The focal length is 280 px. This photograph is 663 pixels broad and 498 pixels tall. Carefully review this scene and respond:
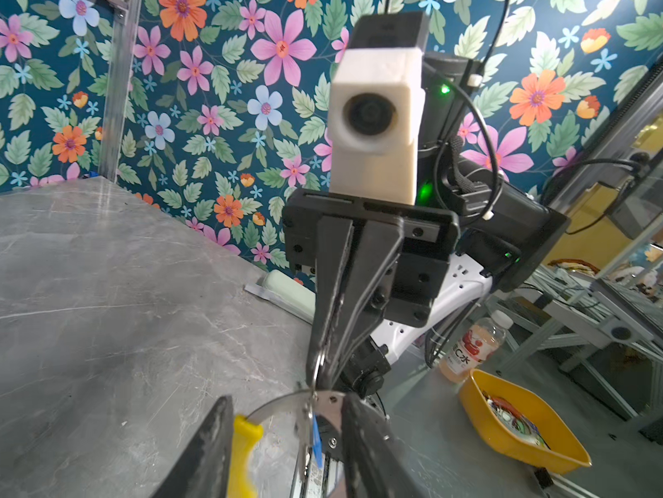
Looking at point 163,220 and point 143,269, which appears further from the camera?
point 163,220

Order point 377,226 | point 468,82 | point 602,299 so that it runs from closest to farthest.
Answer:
point 377,226, point 468,82, point 602,299

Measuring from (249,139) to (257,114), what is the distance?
5.7 centimetres

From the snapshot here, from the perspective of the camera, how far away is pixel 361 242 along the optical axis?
149 millimetres

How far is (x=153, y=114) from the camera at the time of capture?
66.6cm

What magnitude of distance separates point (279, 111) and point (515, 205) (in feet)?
1.672

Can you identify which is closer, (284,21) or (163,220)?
(284,21)

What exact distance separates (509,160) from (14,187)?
1050mm

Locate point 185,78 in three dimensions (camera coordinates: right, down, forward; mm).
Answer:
(-355, -385, 631)

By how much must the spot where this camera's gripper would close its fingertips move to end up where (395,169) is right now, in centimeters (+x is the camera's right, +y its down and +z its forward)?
(4.7, -9.0, 5.9)

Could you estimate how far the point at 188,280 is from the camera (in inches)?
21.73

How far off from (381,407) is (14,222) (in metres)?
0.763

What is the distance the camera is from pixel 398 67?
108 mm

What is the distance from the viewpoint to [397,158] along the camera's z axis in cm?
14.4

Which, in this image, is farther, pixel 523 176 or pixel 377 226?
pixel 523 176

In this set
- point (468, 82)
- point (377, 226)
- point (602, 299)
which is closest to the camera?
point (377, 226)

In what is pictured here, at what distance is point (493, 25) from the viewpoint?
1.824 ft

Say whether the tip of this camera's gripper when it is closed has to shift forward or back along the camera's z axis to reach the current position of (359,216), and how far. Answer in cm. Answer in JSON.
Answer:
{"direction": "forward", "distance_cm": 6.8}

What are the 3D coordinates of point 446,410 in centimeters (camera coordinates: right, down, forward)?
(24.7, 33.2, 65.4)

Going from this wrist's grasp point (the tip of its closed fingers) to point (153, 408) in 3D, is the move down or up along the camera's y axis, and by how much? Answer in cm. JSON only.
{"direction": "down", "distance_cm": 14.8}

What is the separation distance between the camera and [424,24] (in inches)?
4.60

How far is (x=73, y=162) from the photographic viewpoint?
613mm

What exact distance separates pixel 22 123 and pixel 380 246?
2.502ft

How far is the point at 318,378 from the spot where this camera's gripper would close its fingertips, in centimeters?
2.5

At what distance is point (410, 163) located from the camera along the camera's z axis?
0.147m

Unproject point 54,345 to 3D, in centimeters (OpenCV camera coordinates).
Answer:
(-37.9, 12.4, 32.6)

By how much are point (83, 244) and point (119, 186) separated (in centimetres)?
26.7
